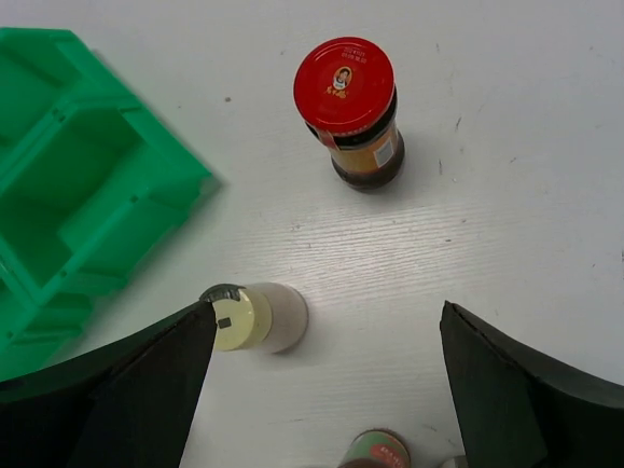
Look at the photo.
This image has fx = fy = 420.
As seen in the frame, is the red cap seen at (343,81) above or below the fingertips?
above

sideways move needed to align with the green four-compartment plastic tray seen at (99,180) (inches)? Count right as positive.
-10.2

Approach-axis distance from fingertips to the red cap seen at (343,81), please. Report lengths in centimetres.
17.9

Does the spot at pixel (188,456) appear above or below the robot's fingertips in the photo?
below

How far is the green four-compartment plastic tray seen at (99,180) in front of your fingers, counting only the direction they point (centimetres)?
27.0

